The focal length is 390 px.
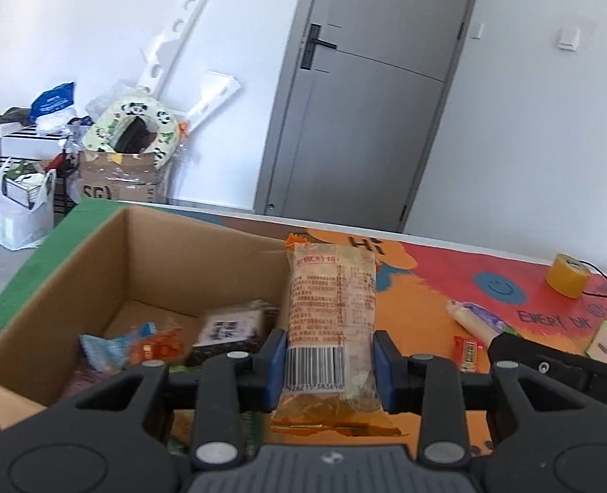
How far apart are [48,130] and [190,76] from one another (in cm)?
76.4

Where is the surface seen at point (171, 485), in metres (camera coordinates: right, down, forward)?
(-0.021, 0.037, 0.050)

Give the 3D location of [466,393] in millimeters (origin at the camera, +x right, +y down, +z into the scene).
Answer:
(43, 39, 92)

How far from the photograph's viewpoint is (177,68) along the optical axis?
5.487 feet

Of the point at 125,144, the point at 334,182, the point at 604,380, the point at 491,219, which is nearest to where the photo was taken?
the point at 604,380

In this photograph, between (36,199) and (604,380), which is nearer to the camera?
(604,380)

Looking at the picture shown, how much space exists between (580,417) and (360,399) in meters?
0.082

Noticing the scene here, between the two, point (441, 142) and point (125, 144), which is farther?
point (441, 142)

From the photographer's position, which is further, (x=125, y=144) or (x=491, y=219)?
(x=125, y=144)

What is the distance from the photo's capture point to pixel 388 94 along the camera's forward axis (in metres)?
1.856

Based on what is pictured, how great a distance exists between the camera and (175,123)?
4.951ft

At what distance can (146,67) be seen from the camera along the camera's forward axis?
5.190 ft

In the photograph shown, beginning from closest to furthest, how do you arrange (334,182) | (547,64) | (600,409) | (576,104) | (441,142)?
(600,409), (576,104), (547,64), (441,142), (334,182)

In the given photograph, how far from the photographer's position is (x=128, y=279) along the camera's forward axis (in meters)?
0.333

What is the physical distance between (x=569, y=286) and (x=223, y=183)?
5.666 ft

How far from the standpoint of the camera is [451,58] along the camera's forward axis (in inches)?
69.90

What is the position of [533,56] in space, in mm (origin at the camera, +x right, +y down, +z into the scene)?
(880, -750, 1188)

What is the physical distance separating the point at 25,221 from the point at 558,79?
223.2 centimetres

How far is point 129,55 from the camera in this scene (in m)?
1.602

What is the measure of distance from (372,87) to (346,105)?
16.7cm

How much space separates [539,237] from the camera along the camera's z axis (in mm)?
1138

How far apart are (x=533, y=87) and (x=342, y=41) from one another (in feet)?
3.061

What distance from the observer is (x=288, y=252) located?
28.7 centimetres
